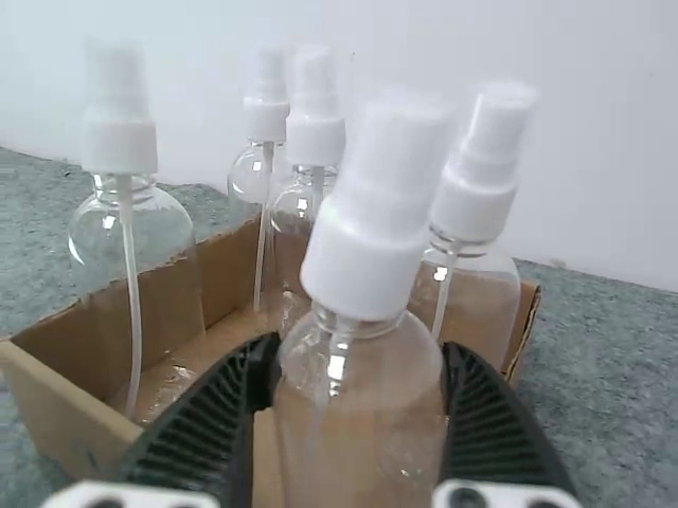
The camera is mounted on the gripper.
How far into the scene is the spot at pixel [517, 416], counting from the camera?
4 in
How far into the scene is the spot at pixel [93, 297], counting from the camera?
7 in
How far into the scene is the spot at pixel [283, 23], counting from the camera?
15 in
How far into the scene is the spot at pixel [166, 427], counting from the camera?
4 in
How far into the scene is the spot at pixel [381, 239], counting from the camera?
3 in
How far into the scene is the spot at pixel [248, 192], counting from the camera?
10 in
